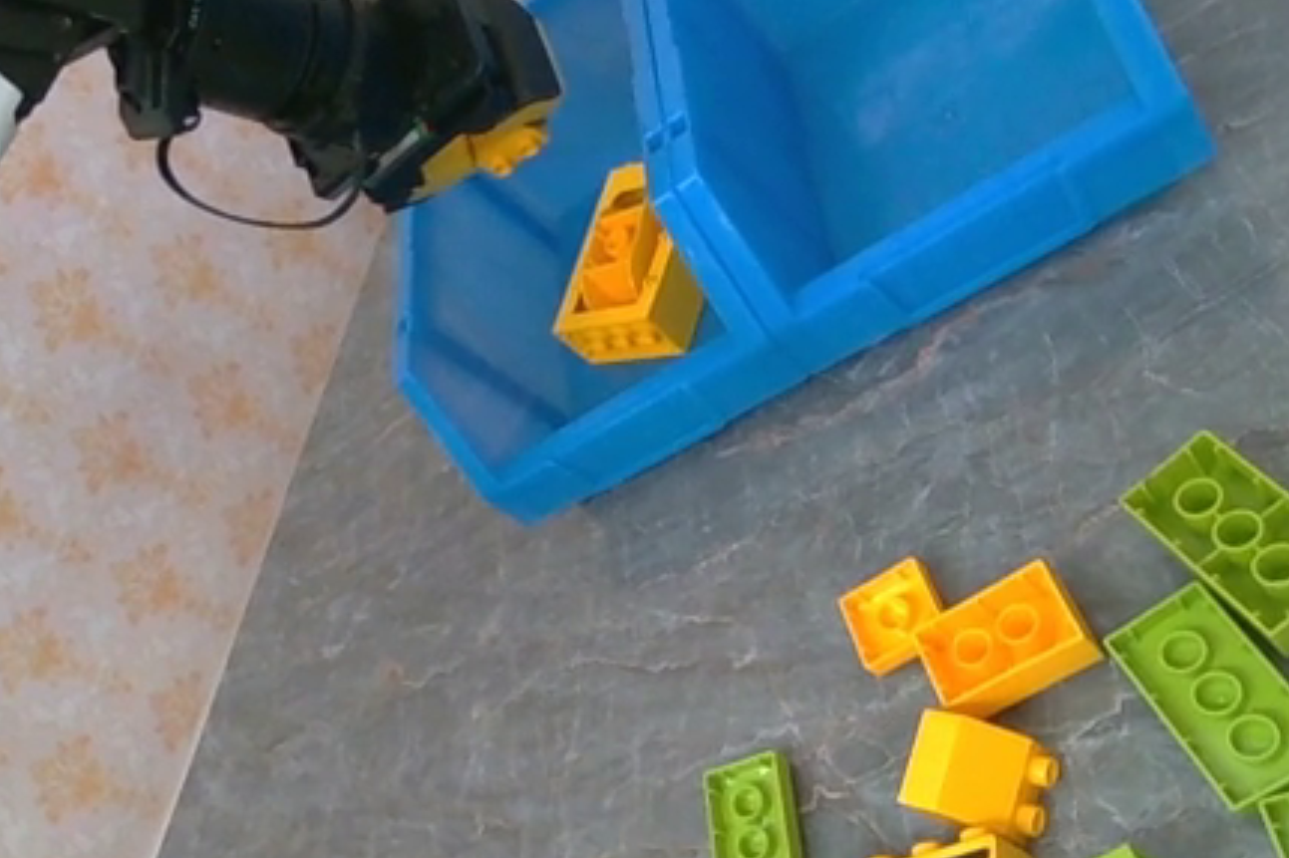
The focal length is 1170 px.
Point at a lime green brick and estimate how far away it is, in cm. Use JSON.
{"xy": [752, 790], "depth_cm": 43.3}
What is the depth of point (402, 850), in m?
0.570
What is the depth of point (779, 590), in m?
0.470
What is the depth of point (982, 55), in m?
0.499
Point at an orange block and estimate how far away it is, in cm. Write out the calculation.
Location: (1009, 641)
Opposite edges: (934, 682), (1073, 607)
Size in the image = sqrt((1073 - 934)^2 + (682 - 607)^2) = 158 px
Physical size ≈ 4.9 cm
Distance from the camera = focal length * physical size / size in the image = 1170 * 4.9 / 158 = 36.3 cm
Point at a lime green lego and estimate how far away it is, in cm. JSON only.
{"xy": [1242, 533], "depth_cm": 34.2}
